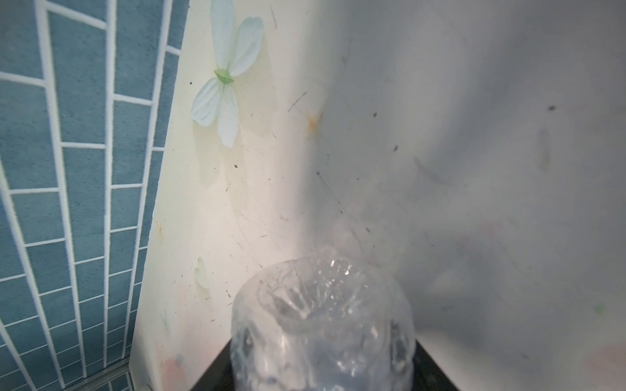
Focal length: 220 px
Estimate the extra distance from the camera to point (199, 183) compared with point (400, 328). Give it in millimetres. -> 139
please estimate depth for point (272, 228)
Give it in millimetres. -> 157
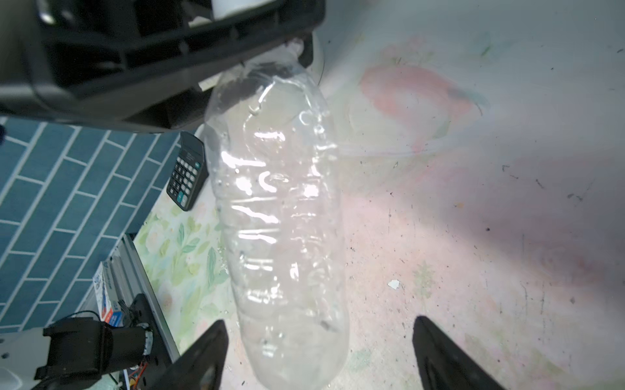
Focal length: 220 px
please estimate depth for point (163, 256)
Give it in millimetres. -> 476
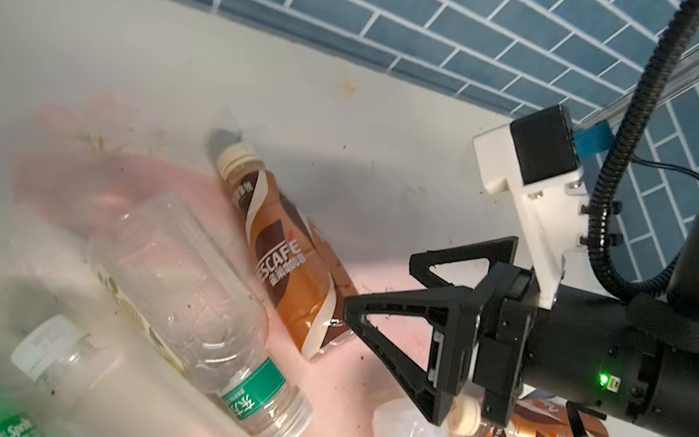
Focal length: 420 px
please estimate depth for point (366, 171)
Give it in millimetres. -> 442
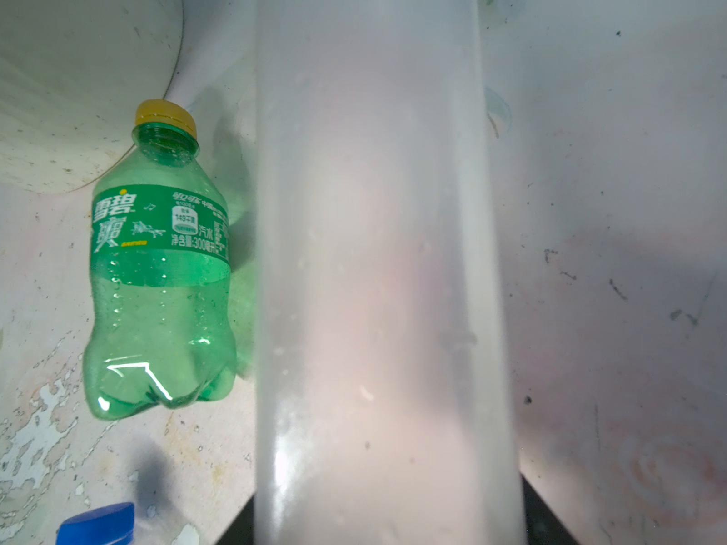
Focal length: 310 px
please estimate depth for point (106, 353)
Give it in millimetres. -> 148
